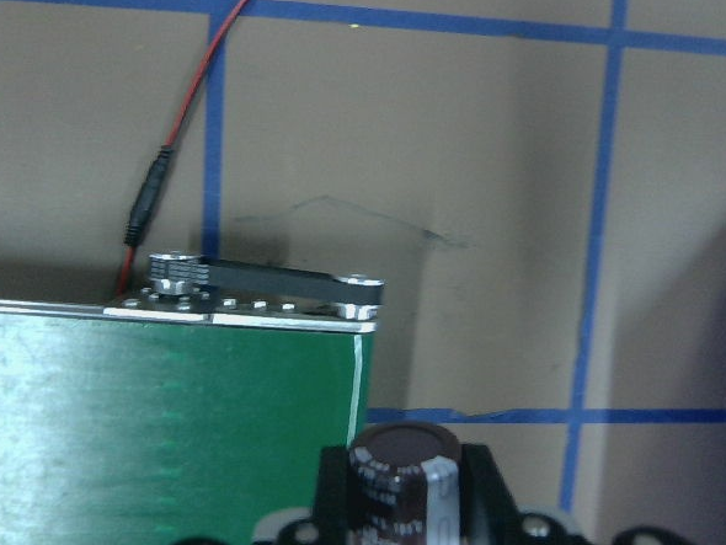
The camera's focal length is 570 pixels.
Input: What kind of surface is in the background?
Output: A plain greyish-brown surface
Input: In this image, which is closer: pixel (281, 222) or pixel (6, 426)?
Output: pixel (6, 426)
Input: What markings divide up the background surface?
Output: A grid of blue lines
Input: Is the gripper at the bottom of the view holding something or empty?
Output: Holding a dark, rounded object
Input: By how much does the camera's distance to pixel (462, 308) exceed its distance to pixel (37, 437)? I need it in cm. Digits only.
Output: 8.2
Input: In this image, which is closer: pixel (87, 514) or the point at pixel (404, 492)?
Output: point at pixel (404, 492)
